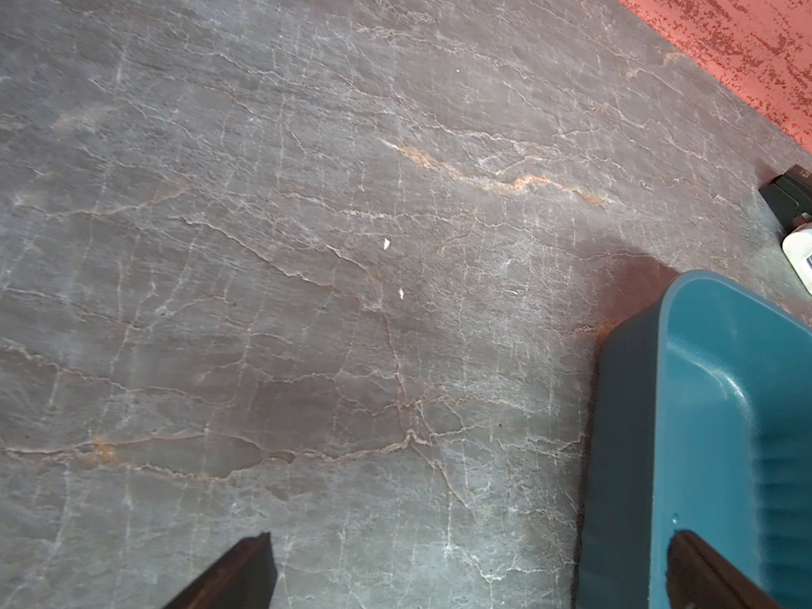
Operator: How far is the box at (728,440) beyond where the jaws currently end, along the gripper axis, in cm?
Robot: 15.7
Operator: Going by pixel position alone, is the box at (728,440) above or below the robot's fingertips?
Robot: above
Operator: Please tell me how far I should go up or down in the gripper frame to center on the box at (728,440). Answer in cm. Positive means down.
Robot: 11.0
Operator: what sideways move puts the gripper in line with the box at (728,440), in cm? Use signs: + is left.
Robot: -18.2
